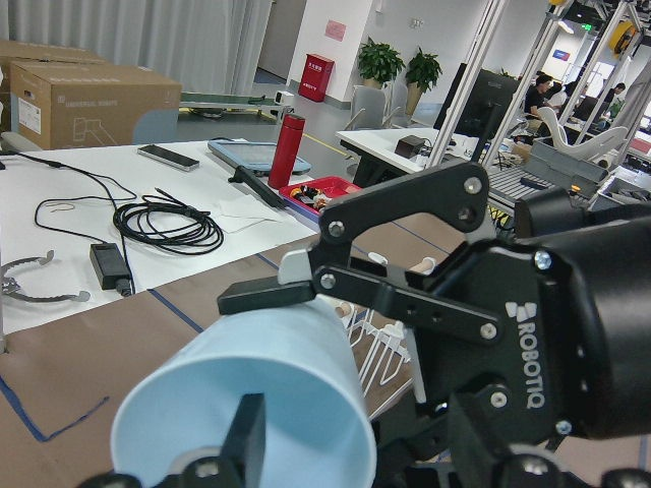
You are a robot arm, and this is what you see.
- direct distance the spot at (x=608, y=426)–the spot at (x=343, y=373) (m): 0.09
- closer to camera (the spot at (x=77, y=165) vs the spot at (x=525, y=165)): spot at (x=77, y=165)
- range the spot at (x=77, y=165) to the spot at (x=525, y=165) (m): 2.02
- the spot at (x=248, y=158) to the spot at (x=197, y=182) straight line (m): 0.24
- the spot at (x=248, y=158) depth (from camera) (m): 1.48
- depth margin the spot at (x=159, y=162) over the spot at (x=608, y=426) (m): 1.18
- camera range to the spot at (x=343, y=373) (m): 0.14
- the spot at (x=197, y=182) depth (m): 1.29
